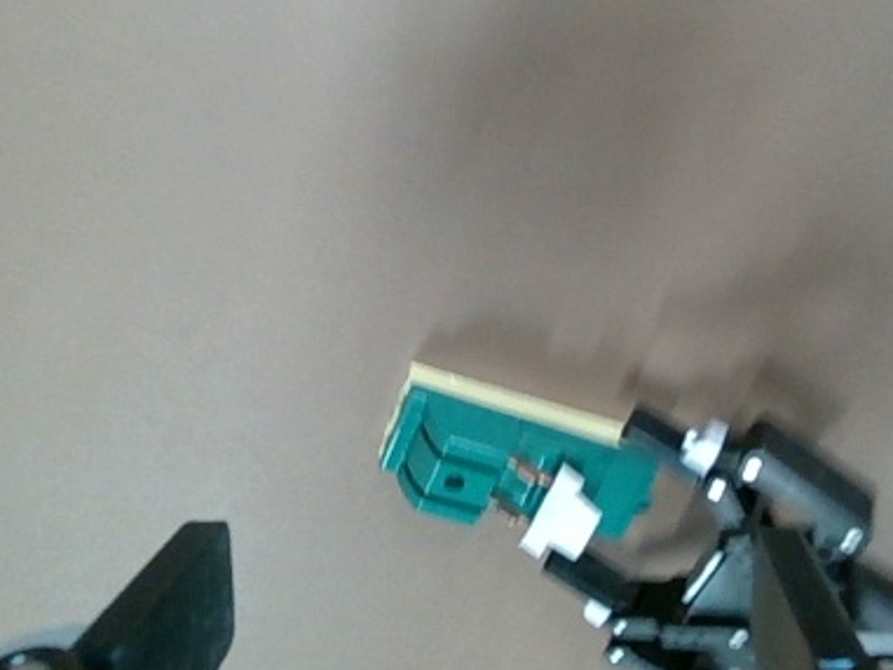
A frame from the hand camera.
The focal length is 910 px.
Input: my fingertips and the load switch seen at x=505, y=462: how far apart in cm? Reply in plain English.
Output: It's 23 centimeters.
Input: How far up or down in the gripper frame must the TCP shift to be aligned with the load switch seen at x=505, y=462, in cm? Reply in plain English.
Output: Go 7 centimeters down.
